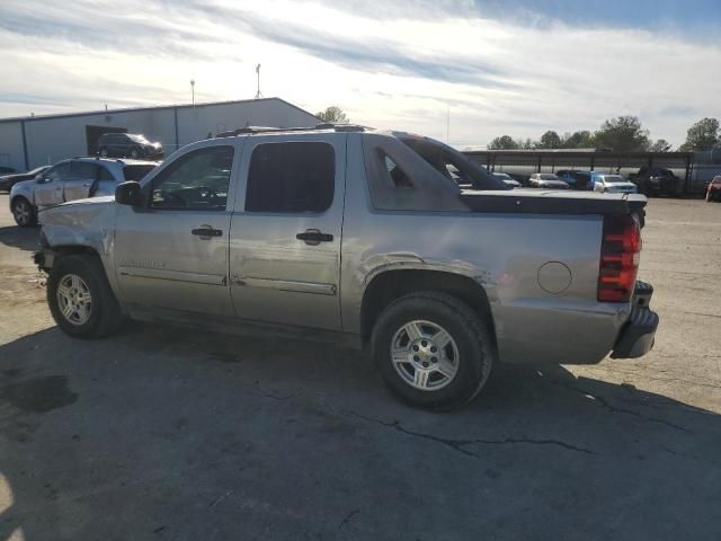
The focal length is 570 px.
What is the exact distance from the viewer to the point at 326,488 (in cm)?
303

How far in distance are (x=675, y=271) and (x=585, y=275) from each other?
22.8 ft

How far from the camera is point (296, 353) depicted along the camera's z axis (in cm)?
512

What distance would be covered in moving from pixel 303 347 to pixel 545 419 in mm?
2278

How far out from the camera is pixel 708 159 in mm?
43438

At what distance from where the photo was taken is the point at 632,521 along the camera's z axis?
2.77 m

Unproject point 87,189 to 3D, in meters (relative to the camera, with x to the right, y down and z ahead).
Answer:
(-5.43, -1.60, 11.40)

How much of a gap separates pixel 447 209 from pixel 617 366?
2.30m

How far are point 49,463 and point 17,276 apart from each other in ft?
19.7

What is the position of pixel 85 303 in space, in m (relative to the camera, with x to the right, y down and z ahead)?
(-2.56, 0.31, 5.34)

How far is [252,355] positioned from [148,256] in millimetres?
1231

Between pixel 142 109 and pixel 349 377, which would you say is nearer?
pixel 349 377

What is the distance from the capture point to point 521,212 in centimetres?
354

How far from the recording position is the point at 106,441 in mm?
3506

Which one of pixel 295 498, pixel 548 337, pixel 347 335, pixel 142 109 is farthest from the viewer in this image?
pixel 142 109

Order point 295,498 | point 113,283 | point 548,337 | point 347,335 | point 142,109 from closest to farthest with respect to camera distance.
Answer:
point 295,498 → point 548,337 → point 347,335 → point 113,283 → point 142,109

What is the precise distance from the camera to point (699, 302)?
709cm

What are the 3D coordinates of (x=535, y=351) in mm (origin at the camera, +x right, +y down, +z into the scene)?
(1113, 512, 3643)

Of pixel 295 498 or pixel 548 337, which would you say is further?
pixel 548 337

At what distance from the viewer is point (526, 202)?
139 inches

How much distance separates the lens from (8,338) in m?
5.46

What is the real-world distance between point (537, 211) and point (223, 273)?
7.84ft

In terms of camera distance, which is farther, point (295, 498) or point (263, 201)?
point (263, 201)
